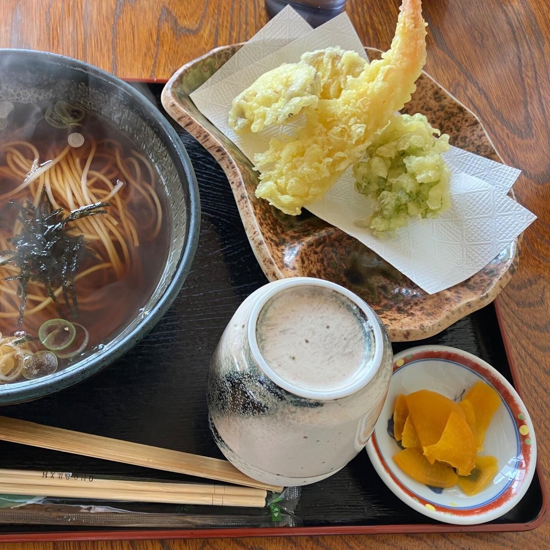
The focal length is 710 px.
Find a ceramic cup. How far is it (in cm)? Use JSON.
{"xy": [289, 405], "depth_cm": 28.9}
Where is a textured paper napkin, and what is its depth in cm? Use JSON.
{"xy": [350, 209], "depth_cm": 42.5}
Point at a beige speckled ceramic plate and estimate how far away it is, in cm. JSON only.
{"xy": [333, 244], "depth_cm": 41.5}
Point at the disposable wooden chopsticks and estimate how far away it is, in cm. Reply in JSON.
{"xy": [93, 487], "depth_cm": 34.0}
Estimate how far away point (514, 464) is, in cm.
35.8
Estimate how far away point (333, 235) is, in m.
0.414
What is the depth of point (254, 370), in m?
0.297
